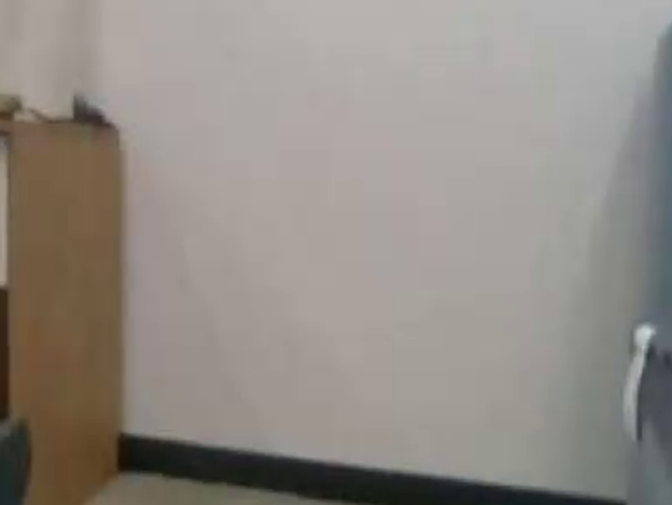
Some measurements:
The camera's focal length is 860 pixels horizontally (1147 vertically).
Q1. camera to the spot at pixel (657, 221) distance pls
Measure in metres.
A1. around 1.13 meters

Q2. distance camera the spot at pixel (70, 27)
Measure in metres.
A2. around 1.43 meters

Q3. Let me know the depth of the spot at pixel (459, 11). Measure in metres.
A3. around 1.30 meters

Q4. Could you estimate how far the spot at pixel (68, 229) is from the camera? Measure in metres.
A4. around 1.25 meters

